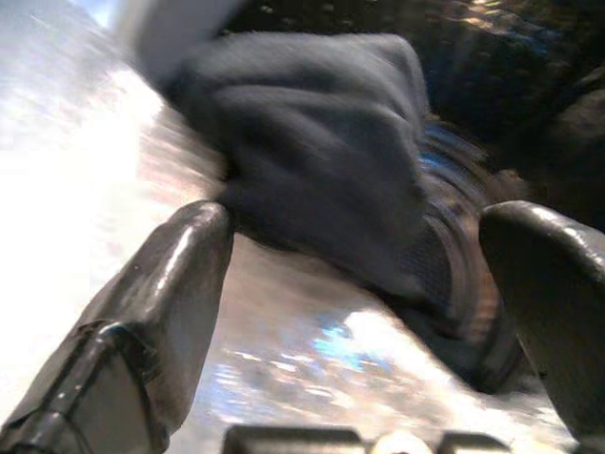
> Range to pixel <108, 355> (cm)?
approx. 5.2 centimeters
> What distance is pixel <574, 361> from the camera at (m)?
approx. 0.069 meters
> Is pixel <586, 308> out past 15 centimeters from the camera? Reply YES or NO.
NO
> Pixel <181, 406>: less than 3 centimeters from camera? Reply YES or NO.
NO
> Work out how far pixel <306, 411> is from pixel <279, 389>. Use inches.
approx. 0.4 inches
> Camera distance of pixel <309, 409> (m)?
approx. 0.107 meters
